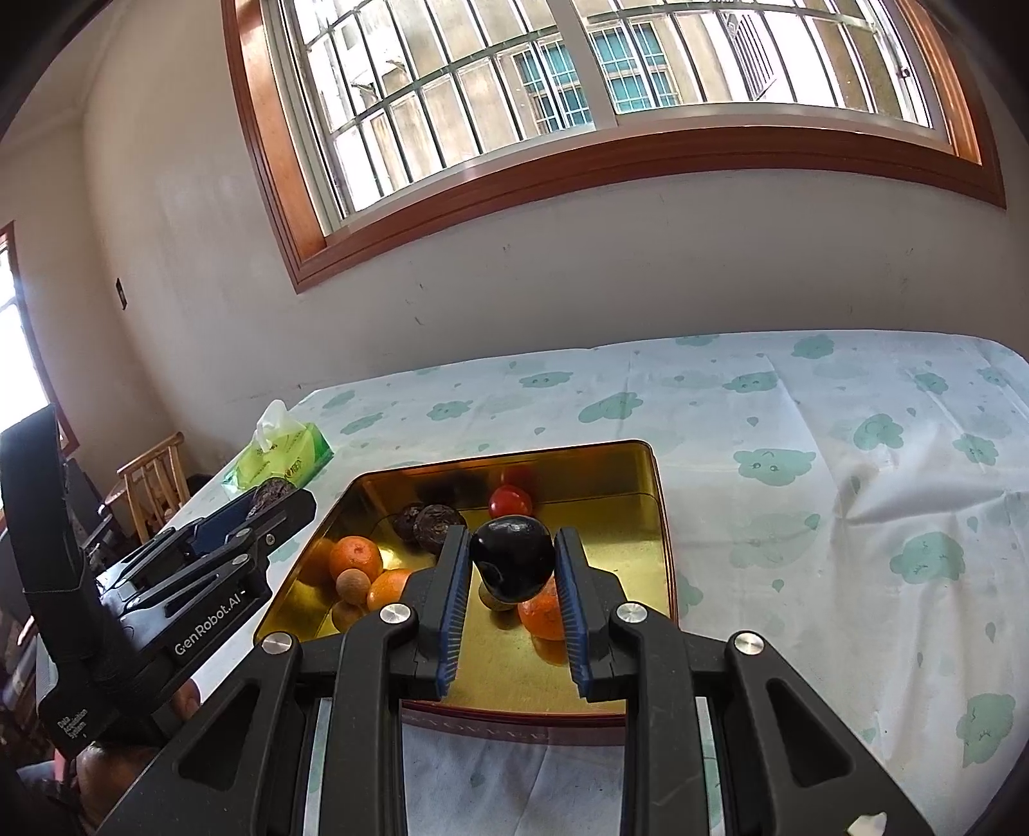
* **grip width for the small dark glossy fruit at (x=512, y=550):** 2cm
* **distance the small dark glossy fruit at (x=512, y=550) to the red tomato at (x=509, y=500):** 17cm
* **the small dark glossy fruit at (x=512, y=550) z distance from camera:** 11cm
